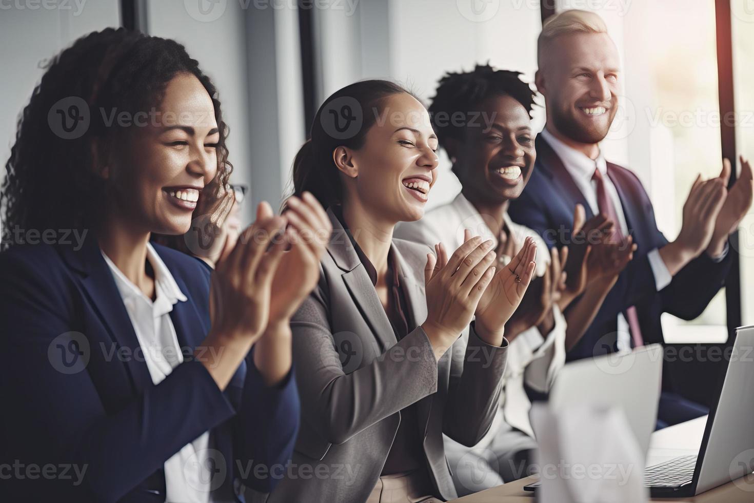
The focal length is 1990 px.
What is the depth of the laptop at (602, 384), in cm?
235.2
